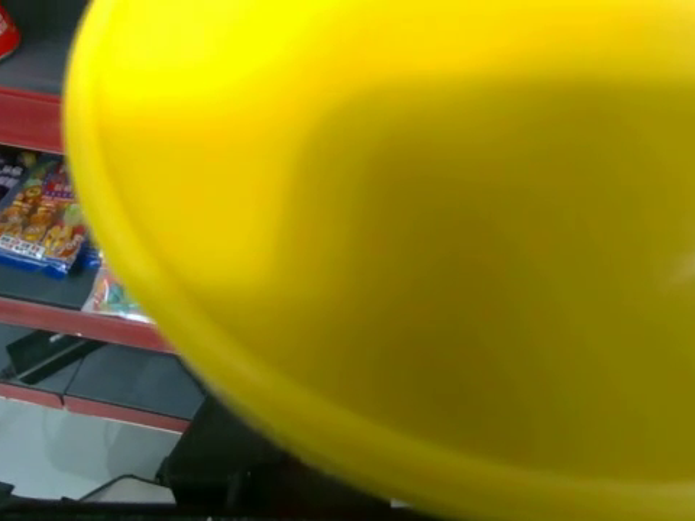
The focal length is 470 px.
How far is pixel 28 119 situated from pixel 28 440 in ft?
3.524

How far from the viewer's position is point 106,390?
3.568 ft

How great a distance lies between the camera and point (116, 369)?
1.101 metres

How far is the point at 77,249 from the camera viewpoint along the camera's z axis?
735 millimetres

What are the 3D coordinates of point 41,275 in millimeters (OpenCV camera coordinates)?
(-453, 23, 740)

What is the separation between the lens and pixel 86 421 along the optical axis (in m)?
1.149

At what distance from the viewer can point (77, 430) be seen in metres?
1.143

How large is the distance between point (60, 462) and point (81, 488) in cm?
7.8

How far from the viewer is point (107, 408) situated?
1089 mm

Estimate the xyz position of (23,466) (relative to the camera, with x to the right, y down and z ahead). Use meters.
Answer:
(-0.723, 0.464, 1.122)

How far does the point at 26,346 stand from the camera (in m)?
1.095

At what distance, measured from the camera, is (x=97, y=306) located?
0.712 meters

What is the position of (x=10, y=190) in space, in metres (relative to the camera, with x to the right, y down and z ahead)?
(-0.533, -0.112, 0.796)

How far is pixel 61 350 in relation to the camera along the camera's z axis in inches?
42.34
